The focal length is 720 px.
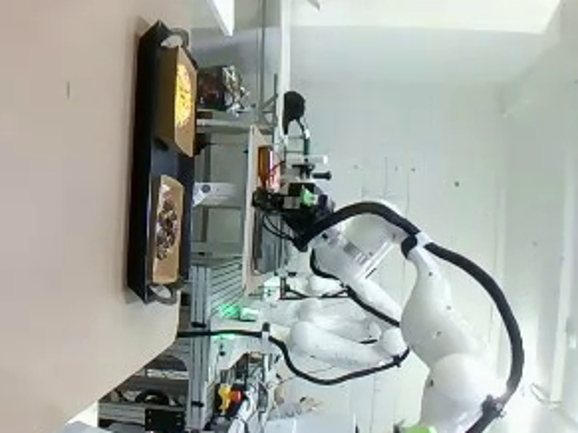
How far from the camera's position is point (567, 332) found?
387.4 cm

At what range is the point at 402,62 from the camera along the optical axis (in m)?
4.72

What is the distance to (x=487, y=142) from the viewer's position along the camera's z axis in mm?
4760

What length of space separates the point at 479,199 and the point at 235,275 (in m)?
2.56

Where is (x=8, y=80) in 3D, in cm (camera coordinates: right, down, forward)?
(-23.0, -11.4, 55.6)

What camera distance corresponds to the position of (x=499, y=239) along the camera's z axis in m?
4.84

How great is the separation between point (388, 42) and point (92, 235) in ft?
13.22

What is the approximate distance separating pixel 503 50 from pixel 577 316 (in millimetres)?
1797

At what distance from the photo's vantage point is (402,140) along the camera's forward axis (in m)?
4.73

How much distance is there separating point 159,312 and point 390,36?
12.274 feet

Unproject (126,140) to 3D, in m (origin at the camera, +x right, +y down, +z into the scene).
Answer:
(-0.205, -0.097, 0.891)

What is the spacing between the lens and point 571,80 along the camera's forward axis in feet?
13.18

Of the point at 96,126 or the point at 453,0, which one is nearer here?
the point at 96,126

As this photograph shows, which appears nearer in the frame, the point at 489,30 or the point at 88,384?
the point at 88,384

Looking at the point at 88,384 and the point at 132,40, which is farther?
the point at 132,40

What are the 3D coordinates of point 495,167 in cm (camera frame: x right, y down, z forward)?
(141.8, -32.7, 478.9)

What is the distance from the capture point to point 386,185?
4782 millimetres

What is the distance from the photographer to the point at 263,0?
13.296 feet

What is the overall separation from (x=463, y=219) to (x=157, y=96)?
4.11 meters

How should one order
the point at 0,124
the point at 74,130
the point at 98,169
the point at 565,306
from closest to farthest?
the point at 0,124 → the point at 74,130 → the point at 98,169 → the point at 565,306

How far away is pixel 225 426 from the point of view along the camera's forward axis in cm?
271.0

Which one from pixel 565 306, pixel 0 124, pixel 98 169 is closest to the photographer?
pixel 0 124

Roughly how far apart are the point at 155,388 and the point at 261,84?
192.9 cm
